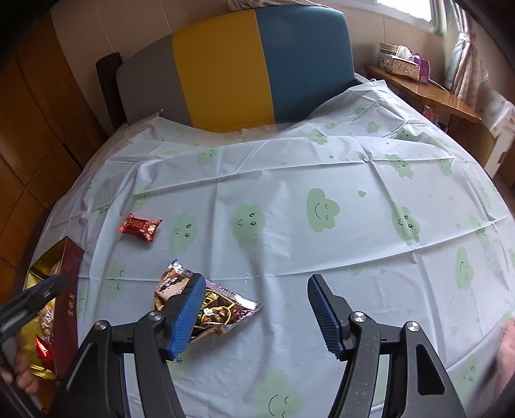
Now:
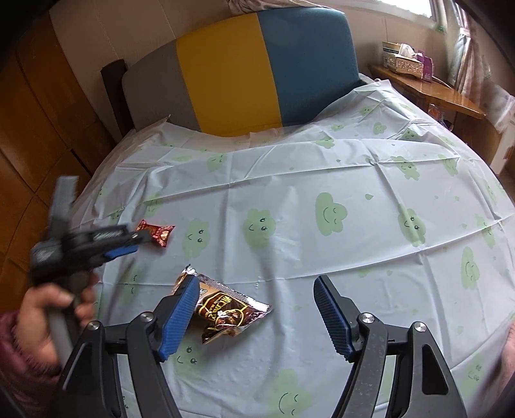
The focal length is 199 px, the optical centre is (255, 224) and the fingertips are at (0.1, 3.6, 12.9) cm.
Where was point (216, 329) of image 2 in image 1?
[202, 327]
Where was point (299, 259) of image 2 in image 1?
[289, 256]
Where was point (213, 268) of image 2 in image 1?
[200, 264]
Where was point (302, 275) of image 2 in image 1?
[293, 272]
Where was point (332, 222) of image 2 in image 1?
[323, 218]
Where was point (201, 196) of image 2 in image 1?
[190, 190]
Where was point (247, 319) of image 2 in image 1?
[234, 317]
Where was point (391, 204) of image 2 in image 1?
[385, 202]
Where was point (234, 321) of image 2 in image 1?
[221, 319]
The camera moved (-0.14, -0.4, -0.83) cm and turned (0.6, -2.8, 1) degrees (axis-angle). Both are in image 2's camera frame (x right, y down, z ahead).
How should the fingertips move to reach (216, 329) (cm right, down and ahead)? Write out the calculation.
In image 1: (202, 327)
Lens distortion: too large to triangulate
Depth by eye: about 16.7 cm
Right of the camera: about -3.8 cm
Down from the camera: about 10.0 cm
From the fingertips = (right, down, depth) - fingertips = (-3.8, 10.0, 16.7) - (0.1, 3.6, 12.9) = (-3.9, 6.4, 3.8) cm
Would closing now pinch that exact spot? no
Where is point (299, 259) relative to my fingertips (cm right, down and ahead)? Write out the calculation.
In image 1: (289, 256)
Lens distortion: small
With the camera's turn undone = (289, 256) rotated by (-0.6, 2.8, -1) degrees = (300, 258)
Shift in x = 300 - 299 = 1 px, too small to triangulate
Depth by eye: about 22.9 cm
Right of the camera: about 5.2 cm
Down from the camera: about 4.2 cm
From the fingertips = (right, down, depth) - fingertips = (5.2, 4.2, 22.9) - (0.1, 3.6, 12.9) = (5.1, 0.6, 10.0) cm
Would closing now pinch that exact spot? no
